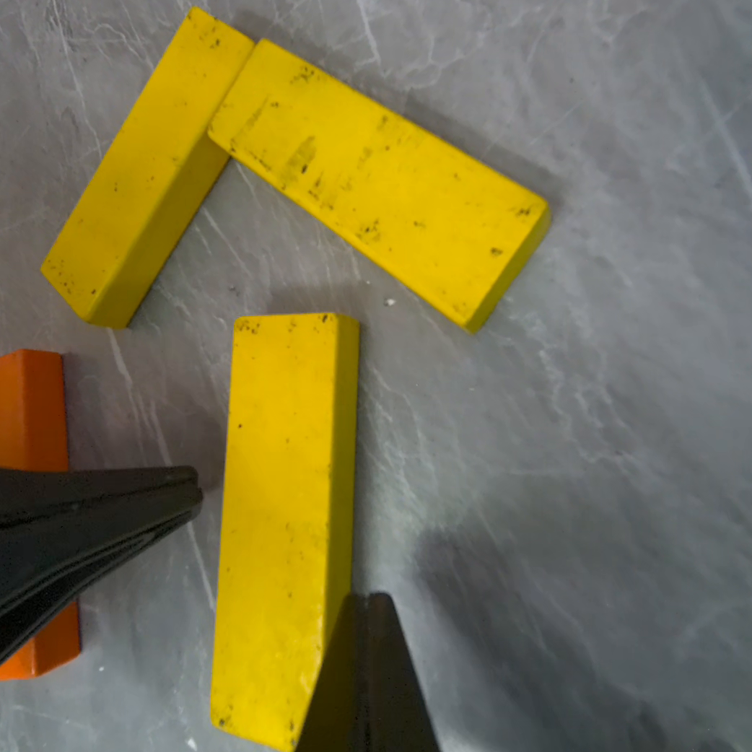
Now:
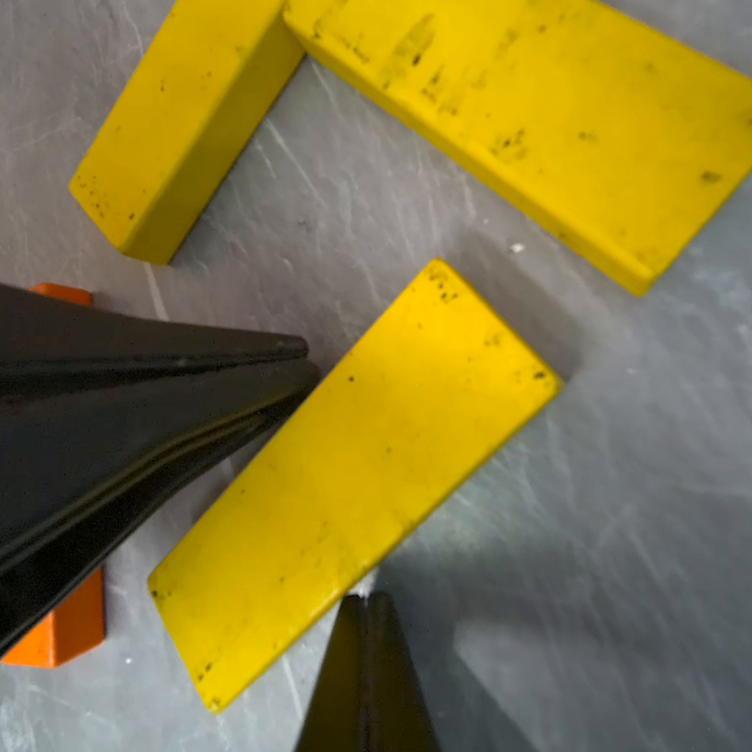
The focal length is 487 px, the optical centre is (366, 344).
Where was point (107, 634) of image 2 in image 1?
[82, 647]
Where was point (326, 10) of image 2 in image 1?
[239, 130]
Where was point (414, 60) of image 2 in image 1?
[302, 169]
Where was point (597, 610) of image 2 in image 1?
[458, 573]
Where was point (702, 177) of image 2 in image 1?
[491, 251]
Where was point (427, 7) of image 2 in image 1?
[310, 130]
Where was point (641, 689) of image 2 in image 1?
[490, 629]
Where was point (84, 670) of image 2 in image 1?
[63, 683]
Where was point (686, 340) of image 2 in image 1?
[507, 364]
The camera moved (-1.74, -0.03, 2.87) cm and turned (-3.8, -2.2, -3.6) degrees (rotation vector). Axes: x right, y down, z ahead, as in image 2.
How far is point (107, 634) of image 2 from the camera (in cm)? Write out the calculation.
Same point in image 1: (82, 647)
Lens distortion: small, but non-square pixels can throw off triangulation
Depth ≈ 12.8 cm
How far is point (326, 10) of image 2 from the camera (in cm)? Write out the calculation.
Same point in image 1: (239, 130)
Lens distortion: small, but non-square pixels can throw off triangulation
Depth ≈ 10.0 cm
